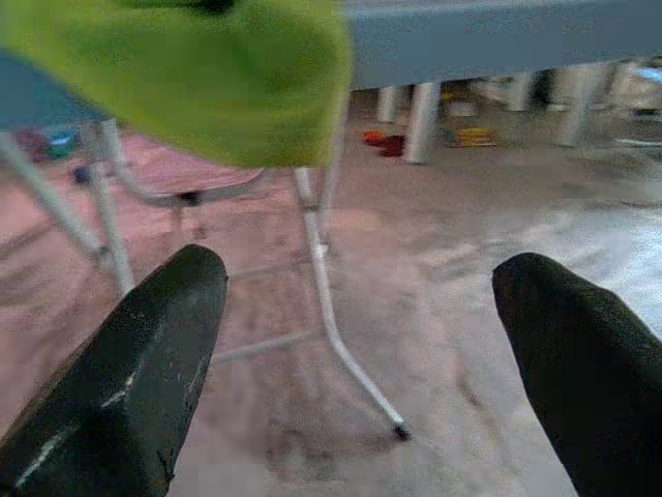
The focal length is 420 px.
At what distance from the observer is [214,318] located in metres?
0.093

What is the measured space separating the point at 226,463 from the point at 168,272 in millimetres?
807

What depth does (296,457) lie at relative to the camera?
77.0cm

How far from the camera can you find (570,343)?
73 mm

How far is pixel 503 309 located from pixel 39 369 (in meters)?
1.090

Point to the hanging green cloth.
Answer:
(206,74)

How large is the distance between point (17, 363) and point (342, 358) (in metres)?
0.733

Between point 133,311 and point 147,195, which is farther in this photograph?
point 147,195

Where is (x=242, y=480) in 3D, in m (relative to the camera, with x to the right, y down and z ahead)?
(-0.159, 0.420, 0.745)

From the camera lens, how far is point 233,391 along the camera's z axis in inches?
33.99

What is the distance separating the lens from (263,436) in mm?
798

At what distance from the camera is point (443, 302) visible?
1024 millimetres

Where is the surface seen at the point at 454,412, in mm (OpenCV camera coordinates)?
(239, 324, 811)

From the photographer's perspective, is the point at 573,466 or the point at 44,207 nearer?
the point at 573,466

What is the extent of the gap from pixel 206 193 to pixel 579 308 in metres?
0.677

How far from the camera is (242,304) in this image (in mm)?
1033

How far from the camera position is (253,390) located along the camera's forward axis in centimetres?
86.3

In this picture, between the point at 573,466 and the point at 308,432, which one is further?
the point at 308,432
